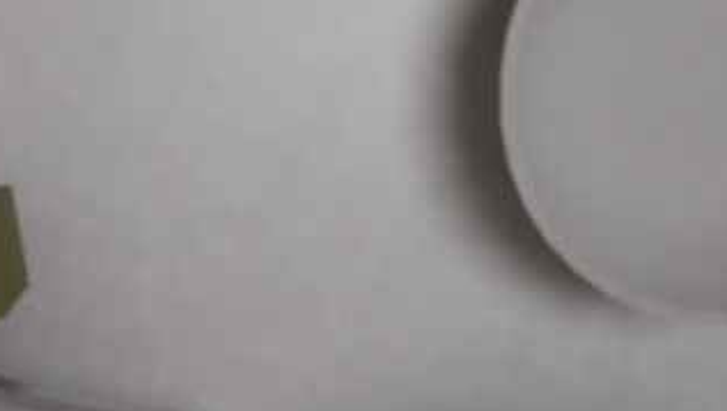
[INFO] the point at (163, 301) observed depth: 7.9 inches
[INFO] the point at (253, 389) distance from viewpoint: 8.3 inches
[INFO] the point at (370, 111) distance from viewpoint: 7.9 inches
